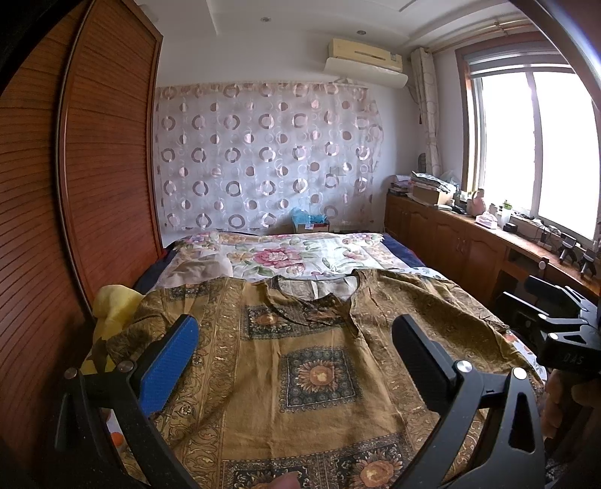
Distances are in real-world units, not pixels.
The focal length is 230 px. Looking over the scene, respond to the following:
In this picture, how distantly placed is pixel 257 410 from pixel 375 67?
95.09 inches

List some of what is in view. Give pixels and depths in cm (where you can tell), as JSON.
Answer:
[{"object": "floral bedspread", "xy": [286, 256], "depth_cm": 127.4}, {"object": "brown-gold patterned shirt", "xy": [319, 369], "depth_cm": 27.7}, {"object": "wooden wardrobe", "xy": [75, 188]}, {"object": "low wooden cabinet", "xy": [470, 245], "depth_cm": 127.9}]

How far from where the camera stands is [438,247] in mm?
1599

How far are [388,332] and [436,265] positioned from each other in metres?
1.630

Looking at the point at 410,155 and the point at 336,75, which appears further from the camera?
the point at 410,155

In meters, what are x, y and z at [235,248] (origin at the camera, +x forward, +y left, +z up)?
(1.356, 0.356, 0.035)

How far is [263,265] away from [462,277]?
54.38 inches

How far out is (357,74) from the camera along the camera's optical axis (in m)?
1.674

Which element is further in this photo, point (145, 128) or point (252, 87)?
point (252, 87)

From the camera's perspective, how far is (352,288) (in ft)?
1.540

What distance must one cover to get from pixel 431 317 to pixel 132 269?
1123 mm

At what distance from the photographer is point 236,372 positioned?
26.7 cm

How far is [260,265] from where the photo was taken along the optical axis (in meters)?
1.172

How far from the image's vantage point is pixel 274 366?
278 millimetres

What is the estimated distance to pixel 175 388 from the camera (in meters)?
0.219

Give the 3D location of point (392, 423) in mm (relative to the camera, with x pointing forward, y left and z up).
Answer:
(191, -108, -188)

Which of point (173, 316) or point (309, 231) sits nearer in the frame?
point (173, 316)

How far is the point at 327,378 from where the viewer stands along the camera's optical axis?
0.864 feet
